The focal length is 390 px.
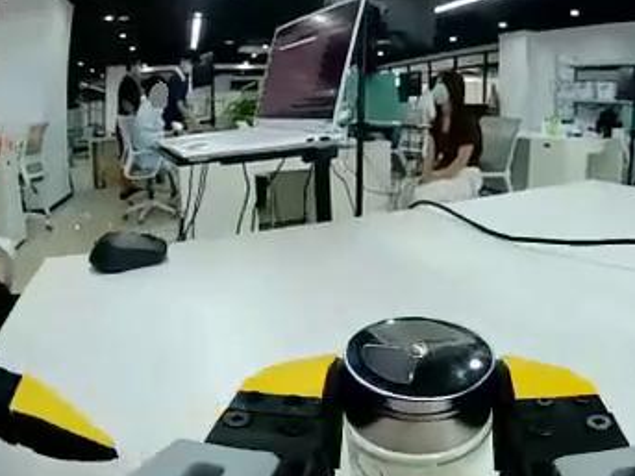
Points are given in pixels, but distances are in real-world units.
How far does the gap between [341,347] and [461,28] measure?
581.4 centimetres

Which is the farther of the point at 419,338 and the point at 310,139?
the point at 310,139

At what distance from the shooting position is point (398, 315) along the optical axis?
30.1cm

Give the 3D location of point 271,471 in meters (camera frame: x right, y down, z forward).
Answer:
(-0.011, 0.042, 0.062)

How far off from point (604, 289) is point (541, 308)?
0.078 meters

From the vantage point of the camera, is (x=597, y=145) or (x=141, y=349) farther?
(x=597, y=145)

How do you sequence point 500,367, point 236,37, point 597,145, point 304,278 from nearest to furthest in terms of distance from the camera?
1. point 500,367
2. point 304,278
3. point 597,145
4. point 236,37

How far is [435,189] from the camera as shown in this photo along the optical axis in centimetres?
201.8

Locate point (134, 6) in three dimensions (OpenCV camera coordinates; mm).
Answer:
(-3037, -3243, 4727)

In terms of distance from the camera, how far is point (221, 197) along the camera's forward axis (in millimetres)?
2003

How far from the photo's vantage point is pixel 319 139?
1.880 feet

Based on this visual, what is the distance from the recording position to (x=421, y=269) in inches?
15.21

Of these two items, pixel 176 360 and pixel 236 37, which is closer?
pixel 176 360

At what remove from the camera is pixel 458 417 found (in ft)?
0.305

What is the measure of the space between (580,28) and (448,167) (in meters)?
4.048

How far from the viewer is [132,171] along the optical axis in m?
3.272

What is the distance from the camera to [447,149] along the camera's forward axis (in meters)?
2.145

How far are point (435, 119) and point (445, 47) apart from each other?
3753 millimetres

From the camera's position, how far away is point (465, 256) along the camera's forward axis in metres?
0.411

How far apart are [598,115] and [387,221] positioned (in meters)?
5.211

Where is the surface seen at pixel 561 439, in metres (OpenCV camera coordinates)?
(0.044, 0.043, 0.059)

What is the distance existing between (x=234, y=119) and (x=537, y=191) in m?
2.716

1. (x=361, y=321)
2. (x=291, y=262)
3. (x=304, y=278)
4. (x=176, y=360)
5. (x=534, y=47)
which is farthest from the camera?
(x=534, y=47)
